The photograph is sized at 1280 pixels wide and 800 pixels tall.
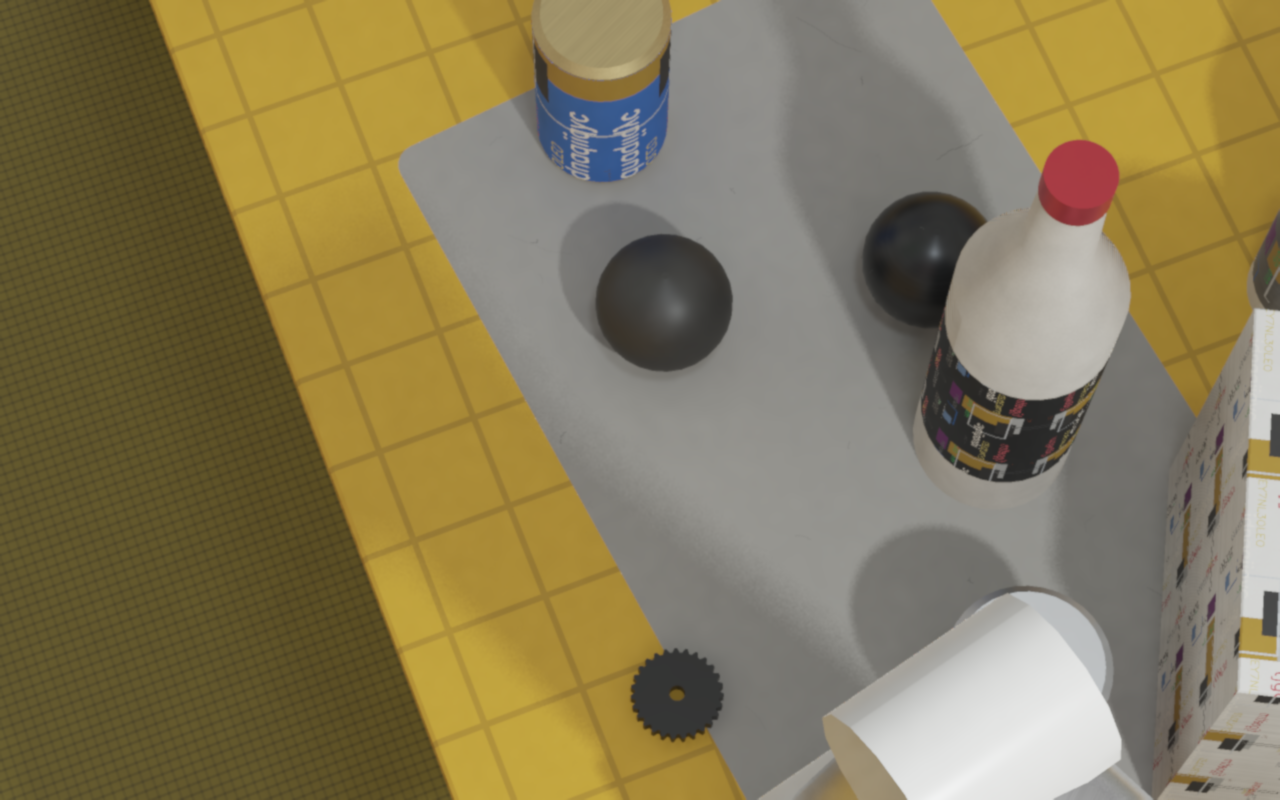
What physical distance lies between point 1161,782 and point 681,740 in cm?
22.2

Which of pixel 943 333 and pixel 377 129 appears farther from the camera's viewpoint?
pixel 377 129

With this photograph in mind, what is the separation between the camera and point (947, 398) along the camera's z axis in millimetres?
1358

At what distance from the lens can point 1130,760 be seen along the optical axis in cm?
140.4

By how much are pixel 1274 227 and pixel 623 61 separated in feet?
1.05

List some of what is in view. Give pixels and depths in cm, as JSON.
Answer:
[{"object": "can", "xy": [602, 84], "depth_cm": 140.0}, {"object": "ball", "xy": [917, 254], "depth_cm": 142.5}]

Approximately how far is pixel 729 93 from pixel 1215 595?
0.40 metres

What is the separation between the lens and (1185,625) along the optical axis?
135.2 centimetres

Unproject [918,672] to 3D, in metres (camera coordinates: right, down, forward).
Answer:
(0.089, 0.087, 0.955)

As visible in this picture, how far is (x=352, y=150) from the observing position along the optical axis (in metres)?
1.51

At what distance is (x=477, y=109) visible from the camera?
4.991ft

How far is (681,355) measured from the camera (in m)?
1.43

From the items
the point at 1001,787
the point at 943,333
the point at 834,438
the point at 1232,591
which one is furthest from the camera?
the point at 834,438

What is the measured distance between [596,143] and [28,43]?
125.6cm

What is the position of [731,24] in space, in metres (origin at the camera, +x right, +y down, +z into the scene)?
(0.047, -0.193, 1.539)

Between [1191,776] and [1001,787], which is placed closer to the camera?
[1001,787]

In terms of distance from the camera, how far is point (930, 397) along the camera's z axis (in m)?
1.39

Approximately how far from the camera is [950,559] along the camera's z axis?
1.44 metres
